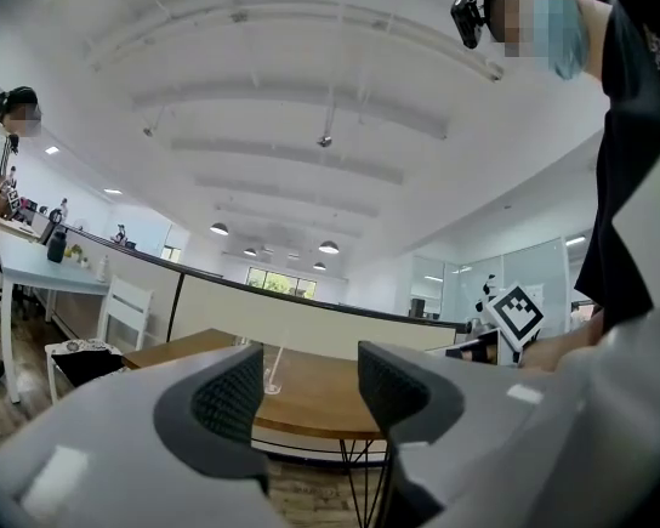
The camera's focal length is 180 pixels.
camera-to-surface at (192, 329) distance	0.89 meters
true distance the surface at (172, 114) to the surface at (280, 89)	2.30 meters
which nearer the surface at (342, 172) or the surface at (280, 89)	The surface at (280, 89)
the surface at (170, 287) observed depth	0.90 meters
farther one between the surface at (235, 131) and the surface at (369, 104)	The surface at (235, 131)
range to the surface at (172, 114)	2.12 meters
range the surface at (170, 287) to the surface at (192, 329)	0.30 meters
